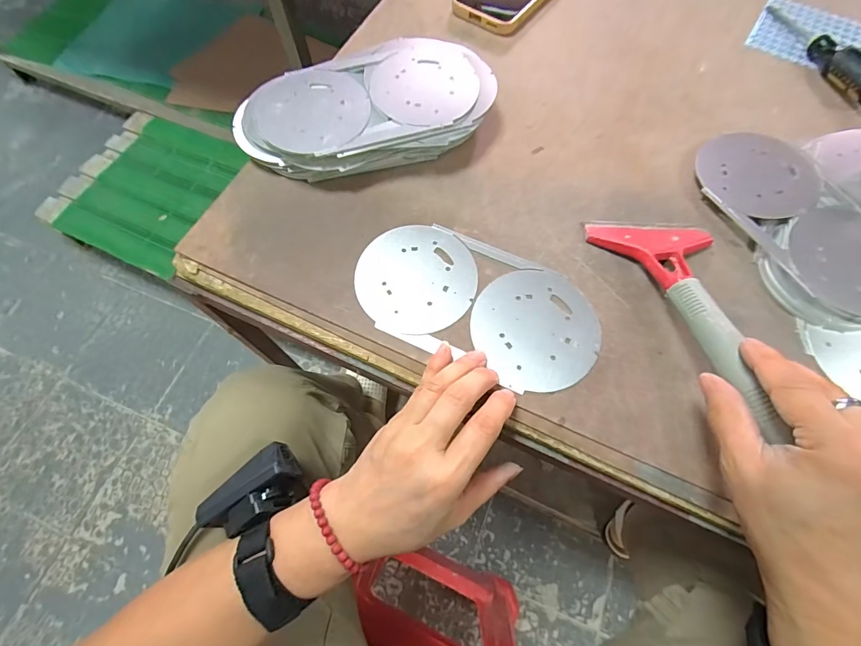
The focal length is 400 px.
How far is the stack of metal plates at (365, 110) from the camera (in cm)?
35.8
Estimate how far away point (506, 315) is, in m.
0.303
